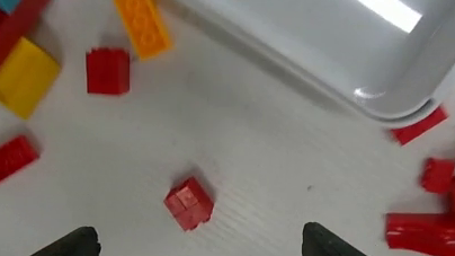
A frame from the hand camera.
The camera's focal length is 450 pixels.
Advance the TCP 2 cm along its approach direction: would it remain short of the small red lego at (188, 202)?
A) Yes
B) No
A)
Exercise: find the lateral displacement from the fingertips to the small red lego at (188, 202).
Left by 0.8 cm
